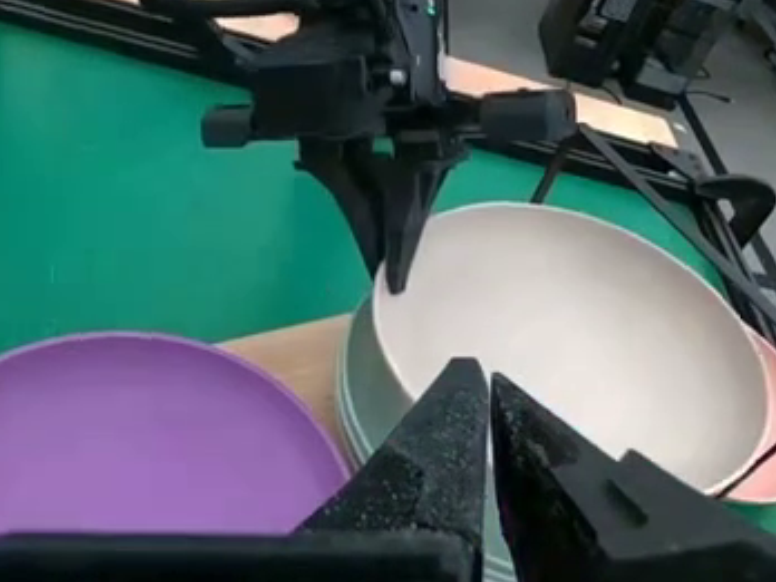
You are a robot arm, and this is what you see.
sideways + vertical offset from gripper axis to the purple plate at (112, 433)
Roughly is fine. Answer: 143 mm to the left; 131 mm down
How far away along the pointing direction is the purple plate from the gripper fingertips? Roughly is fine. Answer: 181 mm
